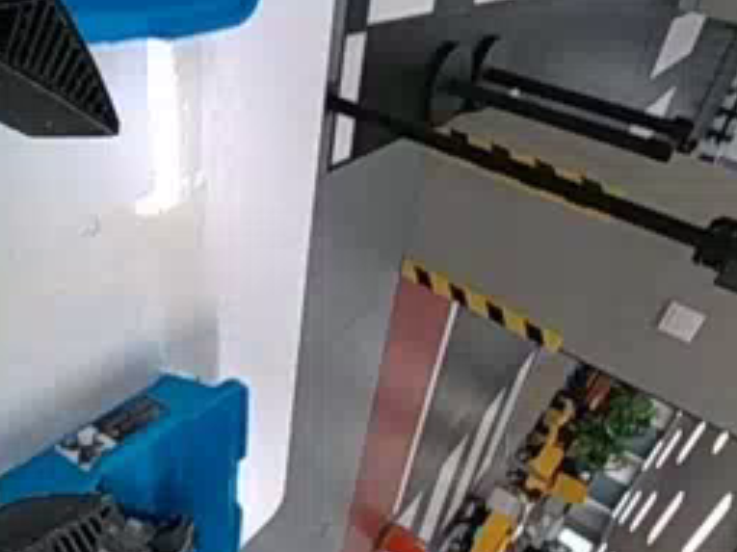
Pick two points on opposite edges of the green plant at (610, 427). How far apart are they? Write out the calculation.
Actual size ≈ 84.4 cm
Edge pixels: (593, 410), (629, 447)
Size in the image = sqrt((629 - 593)^2 + (447 - 410)^2) = 52 px
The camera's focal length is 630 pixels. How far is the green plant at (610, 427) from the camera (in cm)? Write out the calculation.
Depth = focal length * actual size / size in the image = 630 * 84.4 / 52 = 1022.5 cm
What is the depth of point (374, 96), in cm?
211.3
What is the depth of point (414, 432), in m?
4.426
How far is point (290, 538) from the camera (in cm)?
339.9
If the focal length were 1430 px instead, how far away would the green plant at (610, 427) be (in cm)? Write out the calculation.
Depth = focal length * actual size / size in the image = 1430 * 84.4 / 52 = 2321.0 cm
